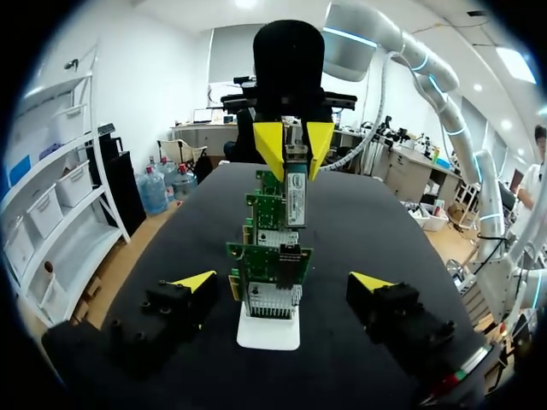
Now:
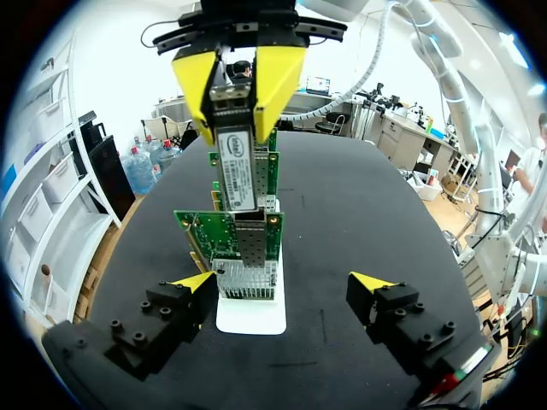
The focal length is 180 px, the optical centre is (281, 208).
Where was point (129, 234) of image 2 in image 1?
[151, 250]
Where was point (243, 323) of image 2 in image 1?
[262, 339]
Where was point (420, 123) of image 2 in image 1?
[426, 154]
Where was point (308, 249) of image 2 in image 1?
[320, 278]
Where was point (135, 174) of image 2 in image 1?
[148, 193]
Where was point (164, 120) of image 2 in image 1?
[180, 143]
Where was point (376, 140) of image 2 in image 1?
[384, 174]
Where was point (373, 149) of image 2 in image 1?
[380, 185]
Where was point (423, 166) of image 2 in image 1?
[429, 197]
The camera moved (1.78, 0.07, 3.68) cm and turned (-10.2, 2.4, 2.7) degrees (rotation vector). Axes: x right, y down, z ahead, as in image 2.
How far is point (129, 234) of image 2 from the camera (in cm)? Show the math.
Same point in image 1: (151, 250)
Lens distortion: too large to triangulate
Estimated depth ≈ 24.1 cm
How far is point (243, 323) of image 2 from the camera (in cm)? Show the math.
Same point in image 1: (262, 339)
Lens distortion: too large to triangulate
Estimated depth ≈ 17.2 cm
